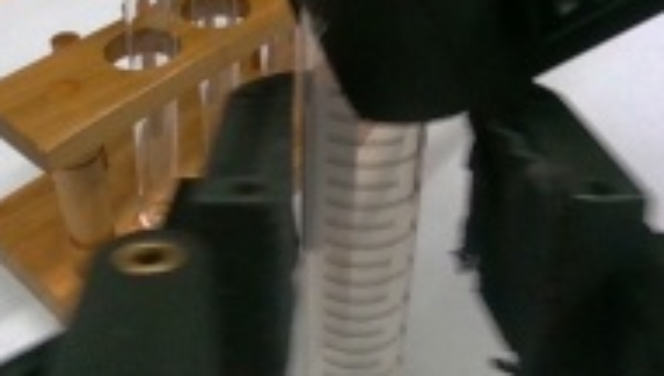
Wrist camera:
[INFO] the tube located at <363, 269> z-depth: 9 cm
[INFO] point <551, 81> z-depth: 36 cm
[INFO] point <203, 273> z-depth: 7 cm
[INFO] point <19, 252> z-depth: 25 cm
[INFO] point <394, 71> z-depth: 8 cm
